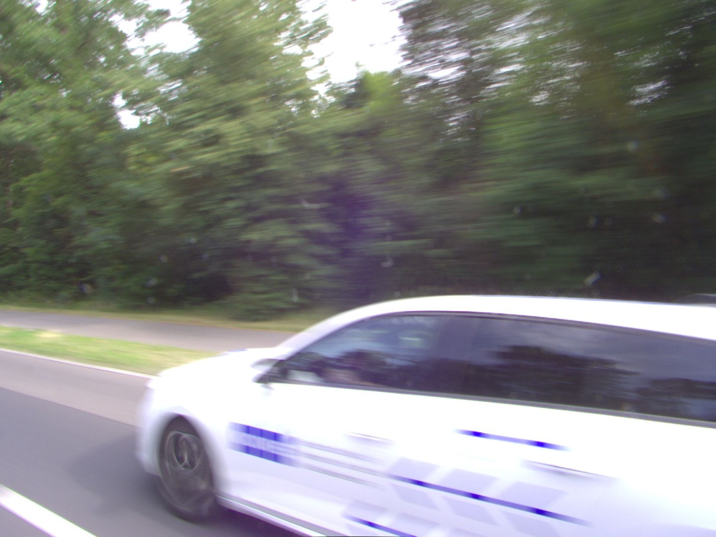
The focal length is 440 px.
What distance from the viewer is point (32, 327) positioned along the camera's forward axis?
14.1 meters

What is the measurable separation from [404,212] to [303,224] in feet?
11.4

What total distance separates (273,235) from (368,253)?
2972mm

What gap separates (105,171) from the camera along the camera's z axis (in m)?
22.3

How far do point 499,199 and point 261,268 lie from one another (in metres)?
7.43

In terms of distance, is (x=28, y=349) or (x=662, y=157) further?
(x=28, y=349)

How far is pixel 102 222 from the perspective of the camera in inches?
860

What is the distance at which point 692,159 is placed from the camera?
877cm

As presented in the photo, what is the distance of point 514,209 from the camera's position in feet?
33.3

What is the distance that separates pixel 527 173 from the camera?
384 inches

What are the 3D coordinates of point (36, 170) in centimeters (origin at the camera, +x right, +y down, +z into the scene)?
(-2165, -635, 2946)

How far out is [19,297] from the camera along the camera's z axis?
26.4 metres

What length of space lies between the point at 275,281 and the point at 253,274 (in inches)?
29.6

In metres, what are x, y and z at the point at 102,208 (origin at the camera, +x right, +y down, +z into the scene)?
(-11.10, -2.50, 18.97)

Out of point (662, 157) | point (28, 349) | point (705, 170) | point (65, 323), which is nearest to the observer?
point (705, 170)

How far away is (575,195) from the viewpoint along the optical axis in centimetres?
1004

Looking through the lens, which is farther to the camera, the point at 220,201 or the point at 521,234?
the point at 220,201

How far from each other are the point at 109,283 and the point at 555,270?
68.2ft

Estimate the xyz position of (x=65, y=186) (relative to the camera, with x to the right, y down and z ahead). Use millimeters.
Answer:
(-17078, -4604, 25478)

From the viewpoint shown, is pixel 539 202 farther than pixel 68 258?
No

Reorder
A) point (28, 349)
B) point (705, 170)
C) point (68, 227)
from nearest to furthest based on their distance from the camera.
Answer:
point (705, 170), point (28, 349), point (68, 227)

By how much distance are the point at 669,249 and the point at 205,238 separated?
14352mm

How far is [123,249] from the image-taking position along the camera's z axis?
20.7 m
